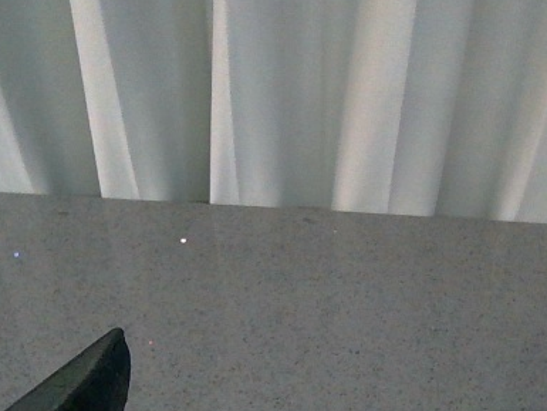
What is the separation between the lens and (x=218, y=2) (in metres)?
0.557

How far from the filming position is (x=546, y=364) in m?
0.456

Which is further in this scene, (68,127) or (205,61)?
(68,127)

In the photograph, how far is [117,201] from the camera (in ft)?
2.333

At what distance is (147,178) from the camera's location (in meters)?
0.691

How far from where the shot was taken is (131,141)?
0.654 metres

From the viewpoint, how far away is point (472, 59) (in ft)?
1.910

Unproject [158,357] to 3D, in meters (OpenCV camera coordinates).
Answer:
(-0.095, 0.126, 0.470)

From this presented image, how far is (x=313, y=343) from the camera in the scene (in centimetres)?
48.2

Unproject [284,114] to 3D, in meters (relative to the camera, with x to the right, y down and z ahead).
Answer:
(0.013, -0.101, 0.642)

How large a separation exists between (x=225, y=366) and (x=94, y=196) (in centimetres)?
36.4

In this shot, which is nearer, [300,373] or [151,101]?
[300,373]

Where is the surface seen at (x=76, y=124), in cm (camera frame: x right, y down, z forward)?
(-23.3, -9.5, 68.9)

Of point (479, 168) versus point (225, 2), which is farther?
point (479, 168)

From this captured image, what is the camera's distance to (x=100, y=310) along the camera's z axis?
52.4cm

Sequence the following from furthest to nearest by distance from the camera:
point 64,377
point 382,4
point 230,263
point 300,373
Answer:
point 230,263 > point 382,4 > point 300,373 > point 64,377

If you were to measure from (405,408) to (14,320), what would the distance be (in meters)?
0.347

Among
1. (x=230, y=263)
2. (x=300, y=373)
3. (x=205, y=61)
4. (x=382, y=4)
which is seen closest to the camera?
(x=300, y=373)

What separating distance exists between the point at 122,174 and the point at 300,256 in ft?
0.792

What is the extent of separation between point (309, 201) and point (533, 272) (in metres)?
0.273

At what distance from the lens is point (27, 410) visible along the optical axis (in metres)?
0.077

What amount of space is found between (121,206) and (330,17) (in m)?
0.330

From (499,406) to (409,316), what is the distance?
0.387 feet
